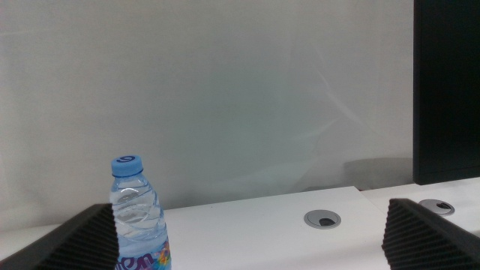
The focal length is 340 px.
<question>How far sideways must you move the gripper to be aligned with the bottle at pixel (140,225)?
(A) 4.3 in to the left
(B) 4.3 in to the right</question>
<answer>(A)</answer>
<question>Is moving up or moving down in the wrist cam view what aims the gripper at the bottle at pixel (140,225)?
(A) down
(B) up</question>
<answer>(A)</answer>
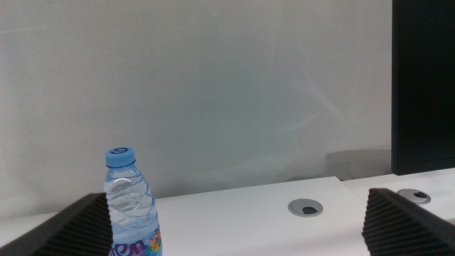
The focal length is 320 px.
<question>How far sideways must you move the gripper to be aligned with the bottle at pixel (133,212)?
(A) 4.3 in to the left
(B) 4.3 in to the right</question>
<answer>(A)</answer>
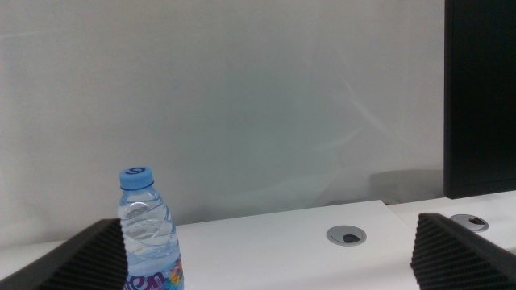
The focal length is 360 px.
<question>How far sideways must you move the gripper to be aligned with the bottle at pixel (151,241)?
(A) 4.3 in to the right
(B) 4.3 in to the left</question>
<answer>(B)</answer>
